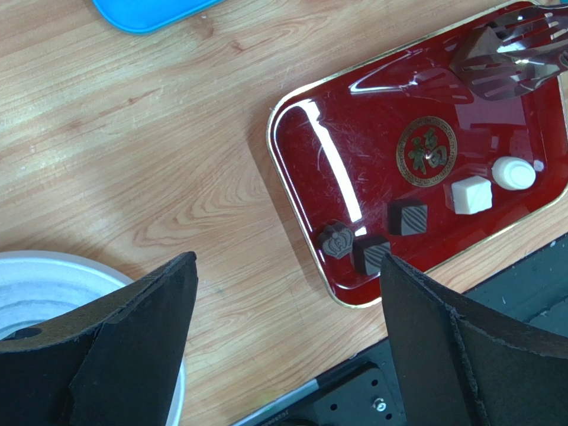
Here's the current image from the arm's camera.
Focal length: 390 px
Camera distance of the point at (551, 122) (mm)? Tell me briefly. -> The depth of the point at (551, 122) is 316 mm.
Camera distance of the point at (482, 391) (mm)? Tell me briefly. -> The depth of the point at (482, 391) is 69 mm.
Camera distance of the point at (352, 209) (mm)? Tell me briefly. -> The depth of the point at (352, 209) is 294 mm.
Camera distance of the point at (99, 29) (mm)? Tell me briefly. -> The depth of the point at (99, 29) is 230 mm.
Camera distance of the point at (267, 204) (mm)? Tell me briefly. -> The depth of the point at (267, 204) is 278 mm.
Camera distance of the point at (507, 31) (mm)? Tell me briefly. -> The depth of the point at (507, 31) is 245 mm.
